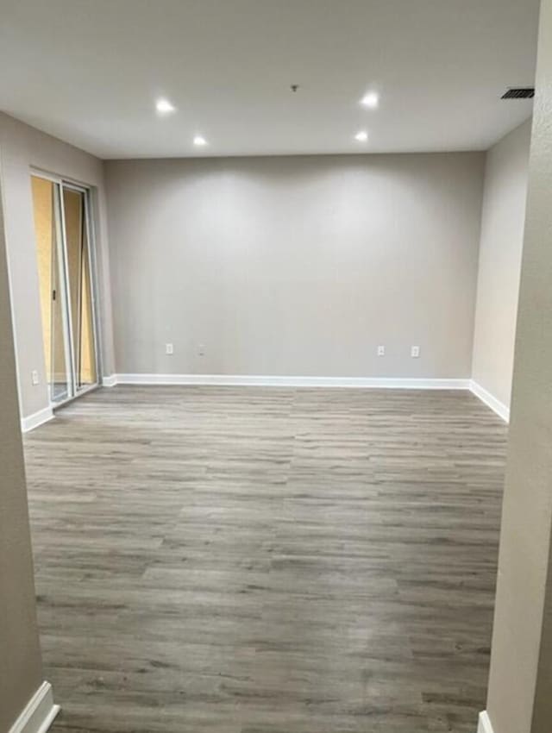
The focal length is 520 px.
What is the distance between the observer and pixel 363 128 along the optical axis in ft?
15.4

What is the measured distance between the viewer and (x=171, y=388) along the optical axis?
6.28 metres

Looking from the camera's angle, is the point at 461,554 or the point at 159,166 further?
the point at 159,166

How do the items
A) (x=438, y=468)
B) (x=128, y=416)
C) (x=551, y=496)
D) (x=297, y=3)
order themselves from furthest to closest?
(x=128, y=416) > (x=438, y=468) > (x=297, y=3) > (x=551, y=496)

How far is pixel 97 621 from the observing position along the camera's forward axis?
2137 mm

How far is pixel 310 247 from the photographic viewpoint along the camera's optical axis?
6070 mm

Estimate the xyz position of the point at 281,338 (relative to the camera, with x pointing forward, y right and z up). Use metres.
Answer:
(6.27, 0.07, 0.34)

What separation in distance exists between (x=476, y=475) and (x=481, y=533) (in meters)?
0.84

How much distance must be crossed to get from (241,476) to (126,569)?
123 cm

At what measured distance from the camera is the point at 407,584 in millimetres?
2375

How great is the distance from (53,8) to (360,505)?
10.1ft

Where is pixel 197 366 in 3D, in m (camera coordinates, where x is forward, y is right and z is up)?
(6.43, -0.96, -0.01)

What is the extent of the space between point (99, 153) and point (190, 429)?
3.27 m

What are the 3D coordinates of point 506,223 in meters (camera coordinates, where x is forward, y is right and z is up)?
(4.99, 2.20, 1.36)

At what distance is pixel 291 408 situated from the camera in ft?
17.7

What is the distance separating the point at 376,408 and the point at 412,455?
138 centimetres

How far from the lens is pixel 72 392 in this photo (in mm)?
5777

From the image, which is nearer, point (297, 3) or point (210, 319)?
point (297, 3)

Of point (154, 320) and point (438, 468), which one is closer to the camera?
point (438, 468)

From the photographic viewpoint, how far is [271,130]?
4.75 m

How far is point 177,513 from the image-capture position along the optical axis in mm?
3080

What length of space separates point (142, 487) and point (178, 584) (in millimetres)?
1165

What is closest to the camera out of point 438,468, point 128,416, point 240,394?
point 438,468
